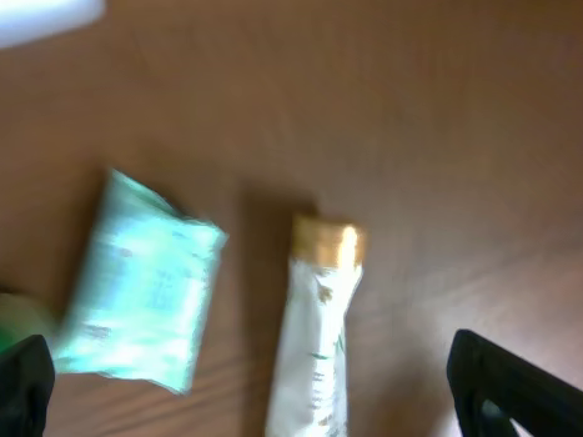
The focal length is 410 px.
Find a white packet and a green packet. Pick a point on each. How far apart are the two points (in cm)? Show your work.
White packet: at (308, 388), depth ~ 26.6 cm
Green packet: at (134, 324), depth ~ 24.7 cm
Offset across the image ~ 11.9 cm
Depth offset = 26.6 - 24.7 = 1.9 cm
Straight-line distance = sqrt(offset across the image**2 + depth offset**2) = sqrt(11.9**2 + 1.9**2) = 12.1 cm
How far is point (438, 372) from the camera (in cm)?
33.1
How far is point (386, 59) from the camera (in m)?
0.32
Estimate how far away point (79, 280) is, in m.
0.27
